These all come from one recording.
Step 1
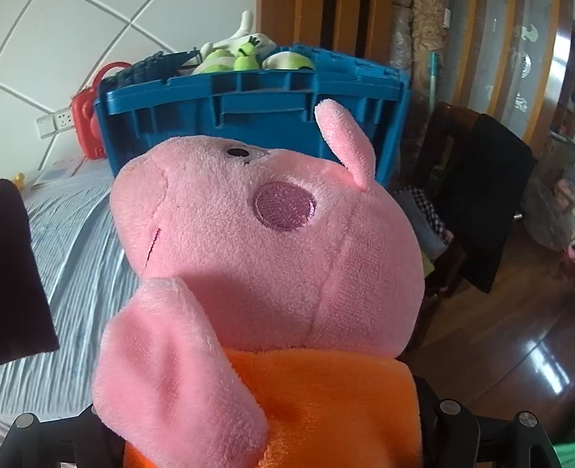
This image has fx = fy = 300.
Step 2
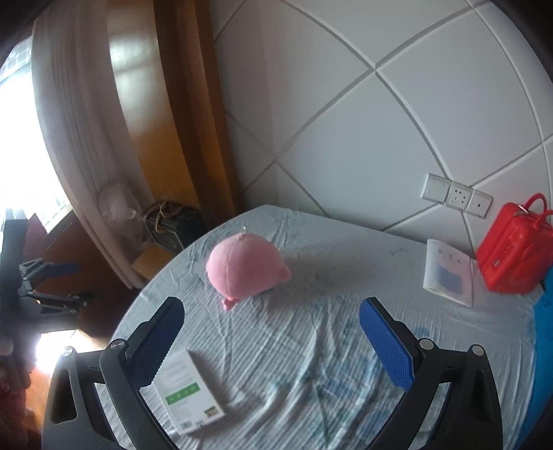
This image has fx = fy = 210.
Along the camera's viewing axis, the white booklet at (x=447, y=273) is 41 centimetres out.
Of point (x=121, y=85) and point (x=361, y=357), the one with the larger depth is point (x=121, y=85).
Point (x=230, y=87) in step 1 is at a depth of 32 centimetres.
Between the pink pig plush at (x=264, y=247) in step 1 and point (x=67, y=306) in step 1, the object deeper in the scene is point (x=67, y=306) in step 1.
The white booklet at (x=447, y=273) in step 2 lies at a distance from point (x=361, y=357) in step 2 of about 33 centimetres.
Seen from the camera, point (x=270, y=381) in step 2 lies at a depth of 32 centimetres.
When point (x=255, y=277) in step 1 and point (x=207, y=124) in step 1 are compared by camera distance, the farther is point (x=207, y=124) in step 1.
